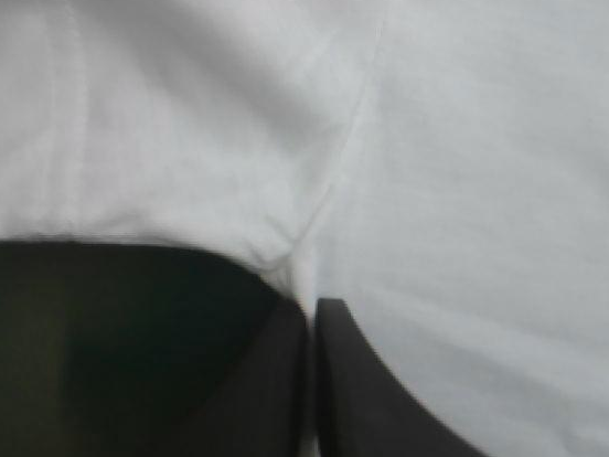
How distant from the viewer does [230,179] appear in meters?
0.126

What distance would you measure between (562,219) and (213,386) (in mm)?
89

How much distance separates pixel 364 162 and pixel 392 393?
61 millimetres

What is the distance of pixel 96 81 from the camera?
126 mm

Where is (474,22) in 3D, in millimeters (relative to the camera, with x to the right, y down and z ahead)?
(41, -49, 128)

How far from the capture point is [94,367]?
124mm

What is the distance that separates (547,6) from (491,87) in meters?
0.024

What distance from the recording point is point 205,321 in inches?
4.91

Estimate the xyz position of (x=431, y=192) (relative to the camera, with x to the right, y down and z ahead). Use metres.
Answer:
(0.030, -0.008, 0.127)

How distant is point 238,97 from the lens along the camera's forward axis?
0.411ft

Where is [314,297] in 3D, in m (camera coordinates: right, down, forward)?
(0.002, 0.016, 0.125)

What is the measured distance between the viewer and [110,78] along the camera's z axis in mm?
126

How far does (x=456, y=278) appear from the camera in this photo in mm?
126

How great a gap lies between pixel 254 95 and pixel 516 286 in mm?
75

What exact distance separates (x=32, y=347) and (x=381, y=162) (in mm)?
88

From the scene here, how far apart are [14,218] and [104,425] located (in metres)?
0.050

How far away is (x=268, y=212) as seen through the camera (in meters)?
0.125

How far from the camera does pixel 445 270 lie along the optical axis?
126 mm
